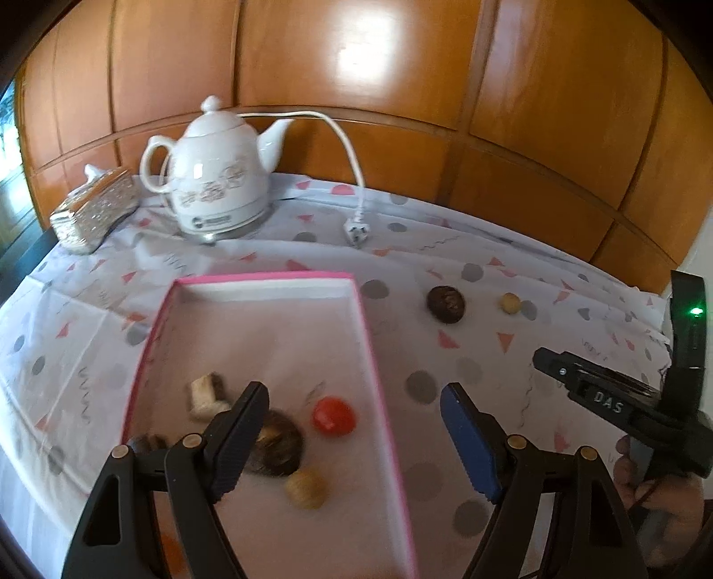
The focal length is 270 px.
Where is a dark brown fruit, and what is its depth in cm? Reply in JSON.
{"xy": [444, 300], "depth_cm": 27.1}
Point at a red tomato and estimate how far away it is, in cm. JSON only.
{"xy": [333, 417], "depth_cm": 17.0}
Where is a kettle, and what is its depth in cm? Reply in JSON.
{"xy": [221, 163], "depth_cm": 26.8}
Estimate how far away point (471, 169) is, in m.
0.379
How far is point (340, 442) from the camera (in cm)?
17.9
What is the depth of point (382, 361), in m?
0.233
